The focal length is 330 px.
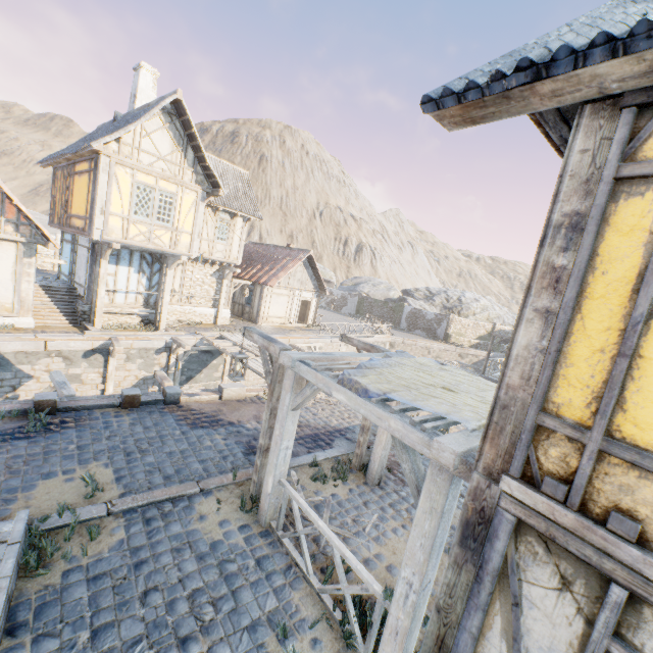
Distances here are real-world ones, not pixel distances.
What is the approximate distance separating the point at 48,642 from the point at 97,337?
11.9 m

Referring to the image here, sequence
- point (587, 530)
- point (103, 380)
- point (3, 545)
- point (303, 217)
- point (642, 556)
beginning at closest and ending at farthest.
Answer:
point (642, 556) → point (587, 530) → point (3, 545) → point (103, 380) → point (303, 217)

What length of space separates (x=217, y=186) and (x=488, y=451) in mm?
15339

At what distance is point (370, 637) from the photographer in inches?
149

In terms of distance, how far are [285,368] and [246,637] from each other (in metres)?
3.49

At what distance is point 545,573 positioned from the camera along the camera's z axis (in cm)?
234

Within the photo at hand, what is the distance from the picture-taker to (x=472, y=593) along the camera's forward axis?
2682mm

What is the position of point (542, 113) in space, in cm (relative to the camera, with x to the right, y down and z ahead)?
(170, -167, 257)

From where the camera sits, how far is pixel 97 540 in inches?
184

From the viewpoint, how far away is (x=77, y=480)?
5715 mm

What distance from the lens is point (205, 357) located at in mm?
17031

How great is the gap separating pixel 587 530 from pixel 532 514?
319 millimetres

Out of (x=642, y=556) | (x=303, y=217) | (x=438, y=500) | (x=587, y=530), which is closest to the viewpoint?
(x=642, y=556)

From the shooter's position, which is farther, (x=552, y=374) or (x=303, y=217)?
(x=303, y=217)

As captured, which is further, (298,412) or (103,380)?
(103,380)

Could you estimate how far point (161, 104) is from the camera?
474 inches

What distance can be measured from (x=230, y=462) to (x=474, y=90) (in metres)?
7.36

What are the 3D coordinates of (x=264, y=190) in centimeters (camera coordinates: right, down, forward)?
(-1490, -3288, 7881)

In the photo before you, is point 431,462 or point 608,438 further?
point 431,462

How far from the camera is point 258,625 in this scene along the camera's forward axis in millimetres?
4012

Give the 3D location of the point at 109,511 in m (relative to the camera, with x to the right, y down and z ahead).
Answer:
(-3.41, 2.91, 5.13)

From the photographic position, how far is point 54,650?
338cm

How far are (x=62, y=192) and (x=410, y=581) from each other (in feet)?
65.4
